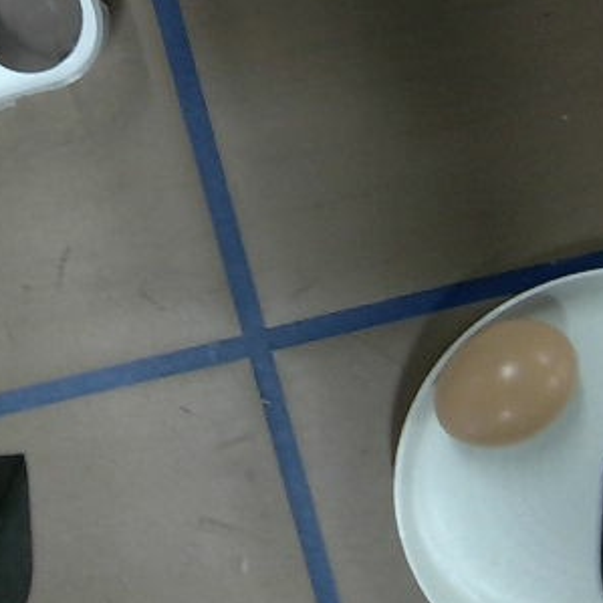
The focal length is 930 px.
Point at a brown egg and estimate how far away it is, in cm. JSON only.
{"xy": [509, 378], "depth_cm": 34.4}
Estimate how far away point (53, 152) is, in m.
0.370
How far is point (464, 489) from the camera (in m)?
0.382
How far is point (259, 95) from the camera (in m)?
0.364
